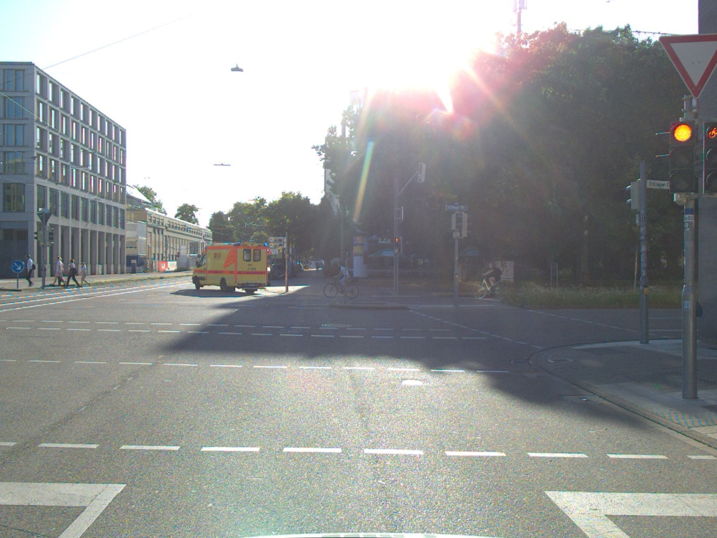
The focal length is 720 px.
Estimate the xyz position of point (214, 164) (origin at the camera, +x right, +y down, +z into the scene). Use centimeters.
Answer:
(-1102, -762, 5525)

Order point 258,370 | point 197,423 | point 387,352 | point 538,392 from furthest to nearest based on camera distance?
point 387,352
point 258,370
point 538,392
point 197,423

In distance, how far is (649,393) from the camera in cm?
920

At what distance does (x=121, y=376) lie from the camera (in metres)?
10.0

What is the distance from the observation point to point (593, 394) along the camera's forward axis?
9.51 meters

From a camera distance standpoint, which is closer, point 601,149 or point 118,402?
point 118,402

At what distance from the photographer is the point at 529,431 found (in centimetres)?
732

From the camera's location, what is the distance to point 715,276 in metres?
14.2

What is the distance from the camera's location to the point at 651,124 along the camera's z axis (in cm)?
4343

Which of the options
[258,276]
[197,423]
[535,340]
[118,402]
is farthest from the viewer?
[258,276]

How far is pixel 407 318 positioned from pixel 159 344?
8.77 meters

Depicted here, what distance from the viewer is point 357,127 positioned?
169 feet

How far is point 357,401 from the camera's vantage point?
8527 millimetres

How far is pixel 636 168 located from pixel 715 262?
2849cm

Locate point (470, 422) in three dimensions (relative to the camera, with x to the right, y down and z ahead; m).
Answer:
(1.16, 1.51, 7.51)

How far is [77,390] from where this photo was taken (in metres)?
8.80

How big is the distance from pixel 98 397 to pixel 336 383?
3.17 m

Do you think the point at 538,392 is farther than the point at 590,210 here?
No

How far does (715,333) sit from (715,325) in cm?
16

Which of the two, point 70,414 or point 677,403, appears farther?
point 677,403

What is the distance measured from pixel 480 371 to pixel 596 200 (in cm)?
3537

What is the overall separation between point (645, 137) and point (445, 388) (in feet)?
133

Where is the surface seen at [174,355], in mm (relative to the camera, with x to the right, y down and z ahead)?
(-3159, 1407, 12321)
